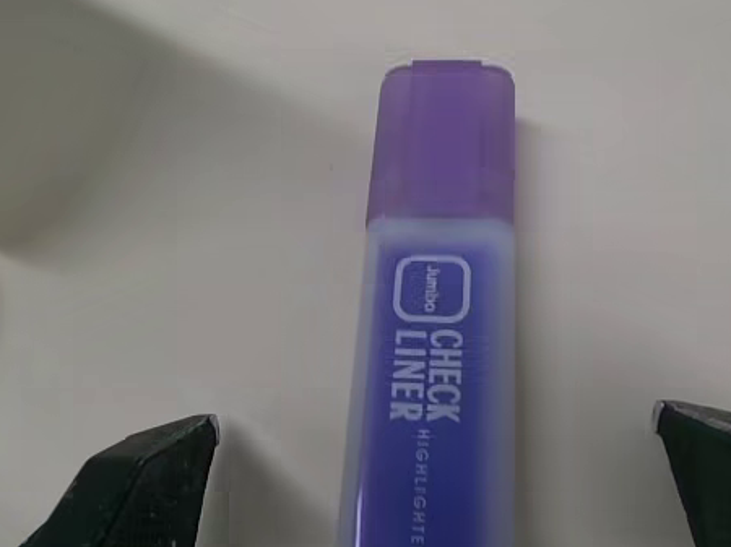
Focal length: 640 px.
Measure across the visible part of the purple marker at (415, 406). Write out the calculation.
Real span ≈ 2.4 cm
Edges: (350, 405), (513, 408)
Span in pixels = √((513 − 350)² + (408 − 405)²) = 163 px
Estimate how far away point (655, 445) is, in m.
0.104
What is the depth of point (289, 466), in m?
0.108
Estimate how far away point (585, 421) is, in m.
0.107
